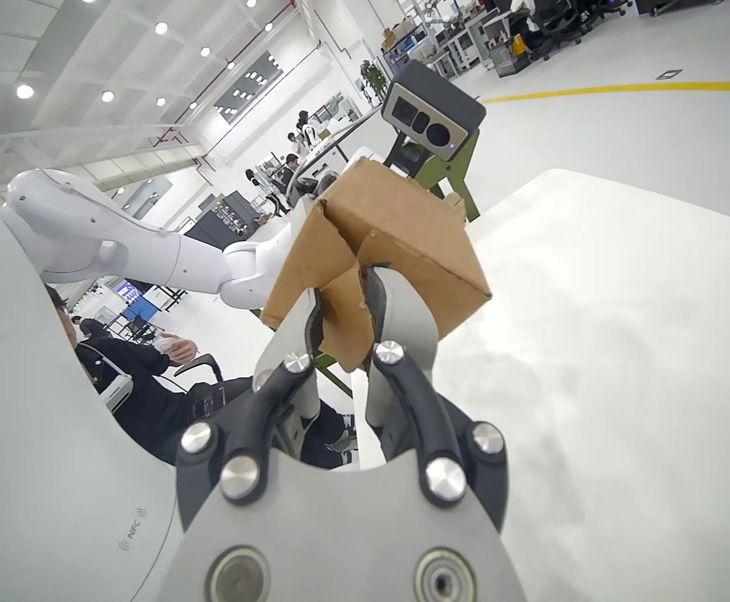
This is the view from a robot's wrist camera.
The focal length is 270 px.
How big is the depth gap between point (175,36) and point (500,116)? (in metres) No need to be exact. Digits only.
2.0

Next, the distance between point (290,19) and point (175,36). (in metres) No need to be exact. Digits only.
2.4

Work out how far point (76,505) is from the camera's viewpoint. (in metres) No need to be exact. Digits only.
0.2

Please tell me the depth of point (546,90) as seen from the camera. (in metres) No need to be exact. Digits only.
2.5

How far is point (500,116) to point (546,90)? (in metres) No need to be exact. Digits only.
0.5

